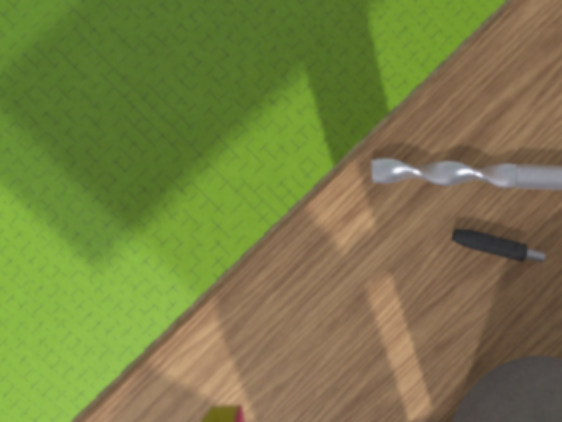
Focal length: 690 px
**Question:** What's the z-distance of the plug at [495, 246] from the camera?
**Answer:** 32cm.

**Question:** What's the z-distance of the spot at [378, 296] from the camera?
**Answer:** 33cm.

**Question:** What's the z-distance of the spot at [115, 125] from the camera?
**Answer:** 102cm.

